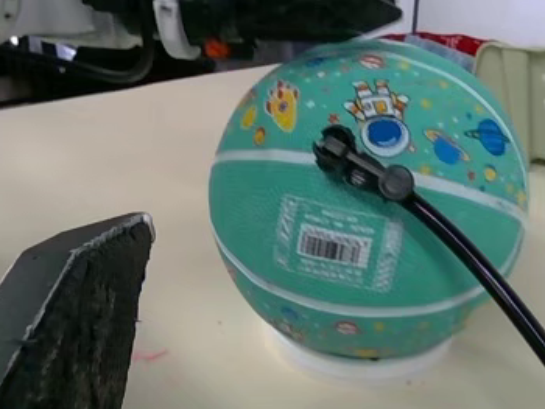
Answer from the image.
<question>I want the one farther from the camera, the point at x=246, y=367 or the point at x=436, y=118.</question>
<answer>Ranking the point at x=246, y=367 and the point at x=436, y=118 by depth, the farther comes out as the point at x=246, y=367.</answer>
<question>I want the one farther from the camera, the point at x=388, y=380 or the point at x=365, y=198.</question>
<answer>Ranking the point at x=388, y=380 and the point at x=365, y=198 by depth, the farther comes out as the point at x=388, y=380.</answer>
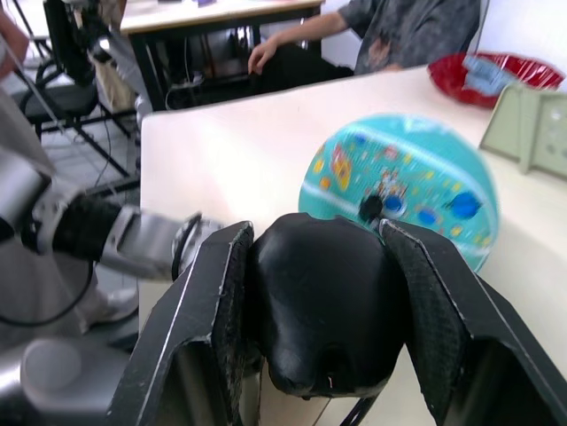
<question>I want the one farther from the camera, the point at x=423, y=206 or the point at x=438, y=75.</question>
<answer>Ranking the point at x=423, y=206 and the point at x=438, y=75 by depth, the farther comes out as the point at x=438, y=75.</answer>
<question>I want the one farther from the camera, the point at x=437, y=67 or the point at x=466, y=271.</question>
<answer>Ranking the point at x=437, y=67 and the point at x=466, y=271 by depth, the farther comes out as the point at x=437, y=67.</answer>
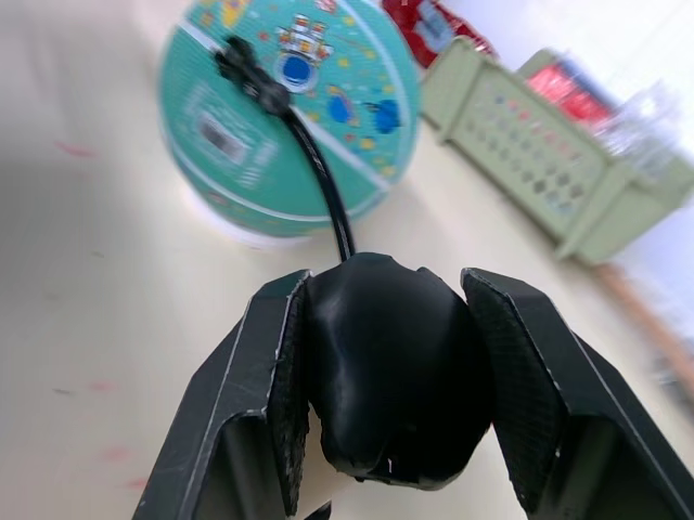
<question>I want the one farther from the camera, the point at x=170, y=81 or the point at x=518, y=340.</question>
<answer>Ranking the point at x=170, y=81 and the point at x=518, y=340 by depth, the farther comes out as the point at x=170, y=81.</answer>
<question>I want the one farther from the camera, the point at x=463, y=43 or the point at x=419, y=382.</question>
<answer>Ranking the point at x=463, y=43 and the point at x=419, y=382 by depth, the farther comes out as the point at x=463, y=43.</answer>
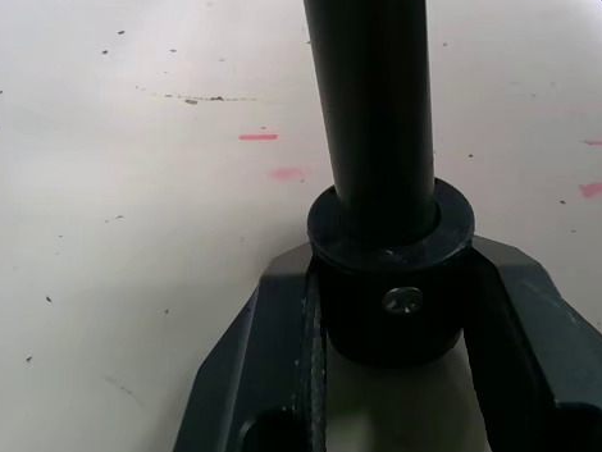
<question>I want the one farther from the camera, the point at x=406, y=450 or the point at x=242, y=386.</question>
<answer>Ranking the point at x=406, y=450 and the point at x=242, y=386 by depth, the farther comes out as the point at x=406, y=450.</answer>
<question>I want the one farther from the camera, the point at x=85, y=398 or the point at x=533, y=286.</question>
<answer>Ranking the point at x=85, y=398 and the point at x=533, y=286 by depth, the farther comes out as the point at x=85, y=398.</answer>
